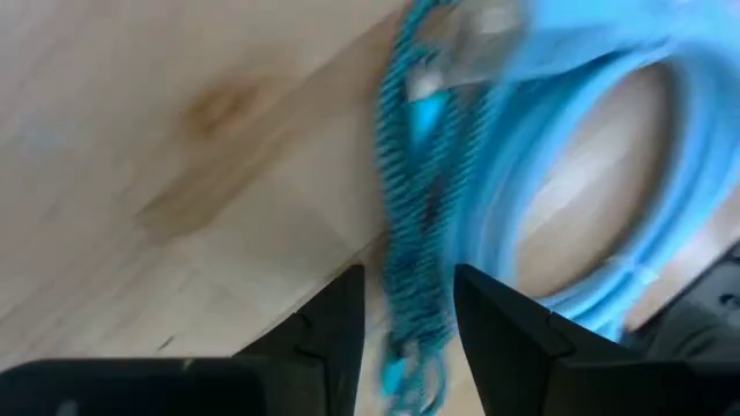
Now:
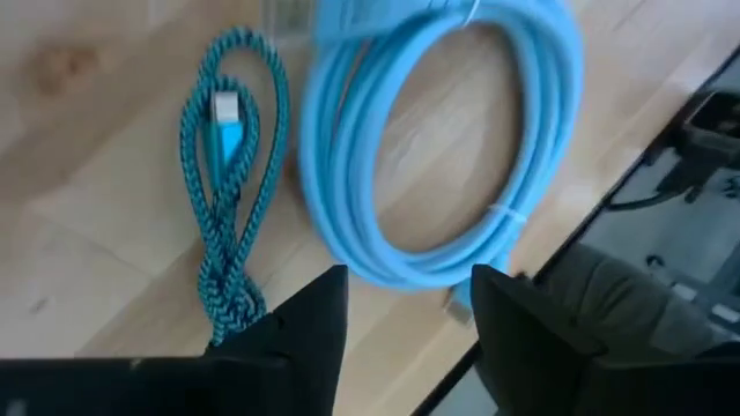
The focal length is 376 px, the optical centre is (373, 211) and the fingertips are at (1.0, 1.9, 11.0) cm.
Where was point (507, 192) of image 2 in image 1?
[635, 240]
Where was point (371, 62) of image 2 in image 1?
[529, 106]
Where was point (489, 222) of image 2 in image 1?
[609, 282]
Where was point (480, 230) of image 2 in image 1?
[595, 286]
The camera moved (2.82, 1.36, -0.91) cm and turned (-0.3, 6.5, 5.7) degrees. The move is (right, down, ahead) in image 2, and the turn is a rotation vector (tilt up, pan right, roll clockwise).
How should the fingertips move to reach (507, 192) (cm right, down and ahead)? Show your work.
Match in image 1: (635, 240)
Lens distortion: small
Corrected for the turn = (635, 240) rotated by (0.3, -6.5, -5.7) degrees = (577, 214)
Disparity in x = 577 - 507 = 70 px
Pixels from centre = 577 - 373 = 204 px
Depth = (focal length * move right - pixels from centre * move ahead) / disparity = (376 * 2.82 - 204 * (-0.91)) / 70 = (1060.32 - (-185.64)) / 70 = 1245.96 / 70 = 17.8 cm
Right of the camera = (x - centre x) * depth / focal length = (507 - 373) * 17.8 / 376 = 6.3 cm
Down from the camera = (y - centre y) * depth / focal length = (192 - 211) * 17.8 / 376 = -0.9 cm
From the fingertips = (right, down, depth) - fingertips = (6.3, -0.9, 17.8) - (1.0, 1.9, 11.0) = (5.3, -2.8, 6.8) cm
Between the fingers? no
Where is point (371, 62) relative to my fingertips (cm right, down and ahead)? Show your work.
Match in image 1: (529, 106)
Lens distortion: small
Corrected for the turn = (529, 106) rotated by (0.3, -6.5, -5.7) degrees = (471, 95)
Disparity in x = 471 - 371 = 100 px
Pixels from centre = 471 - 373 = 98 px
Depth = (focal length * move right - pixels from centre * move ahead) / disparity = (376 * 2.82 - 98 * (-0.91)) / 100 = (1060.32 - (-89.18)) / 100 = 1149.5 / 100 = 11.5 cm
Right of the camera = (x - centre x) * depth / focal length = (371 - 373) * 11.5 / 376 = -0.1 cm
Down from the camera = (y - centre y) * depth / focal length = (62 - 211) * 11.5 / 376 = -4.6 cm
From the fingertips = (right, down, depth) - fingertips = (-0.1, -4.6, 11.5) - (1.0, 1.9, 11.0) = (-1.1, -6.5, 0.5) cm
Between the fingers? no
